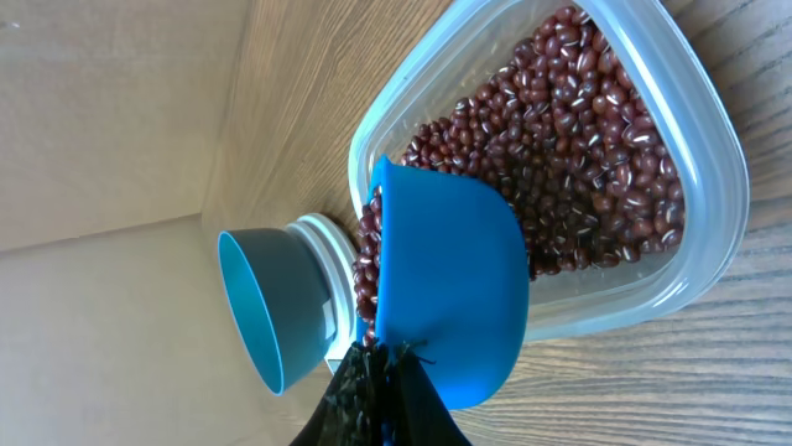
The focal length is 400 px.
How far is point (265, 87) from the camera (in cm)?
48.2
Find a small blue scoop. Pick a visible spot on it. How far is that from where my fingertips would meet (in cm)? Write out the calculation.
Where the fingertips would meet: at (391, 368), depth ≈ 9.5 cm
Small blue scoop: at (452, 304), depth ≈ 10.2 cm
Forward = object depth - fingertip depth = 10.2 - 9.5 = 0.7 cm
Right of the fingertips ≈ 1.5 cm
Down from the fingertips ≈ -1.4 cm
Total distance = √(forward² + right² + down²) = √(0.7² + 1.5² + (-1.4)²) = 2.2 cm
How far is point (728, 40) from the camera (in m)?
0.136
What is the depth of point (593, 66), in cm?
13.0
